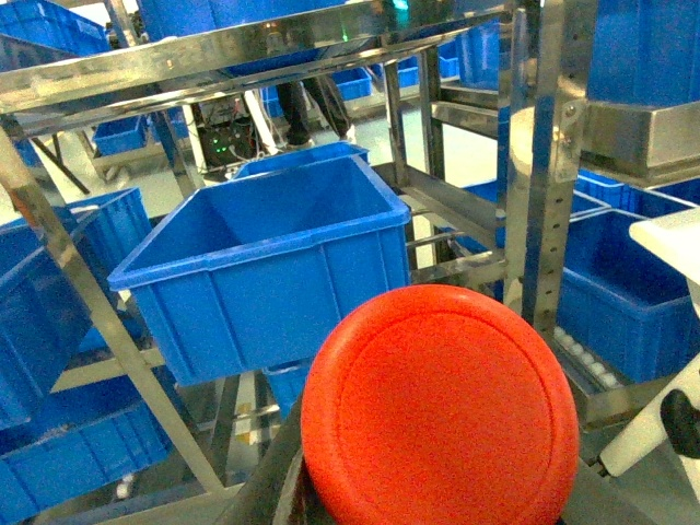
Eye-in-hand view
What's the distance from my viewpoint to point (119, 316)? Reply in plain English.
Somewhere near 66.1cm.
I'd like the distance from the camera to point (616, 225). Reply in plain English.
Roughly 119.3cm.
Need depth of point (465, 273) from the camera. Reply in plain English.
74.6cm, roughly.
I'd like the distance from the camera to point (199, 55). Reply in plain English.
That's 48.8cm.
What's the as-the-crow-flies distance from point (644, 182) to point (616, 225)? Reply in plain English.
67.3cm
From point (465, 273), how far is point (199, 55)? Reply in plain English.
Looks like 50.4cm.
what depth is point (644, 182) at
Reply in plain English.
Maybe 59.7cm.
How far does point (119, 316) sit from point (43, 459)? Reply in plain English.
Looks like 50.4cm.
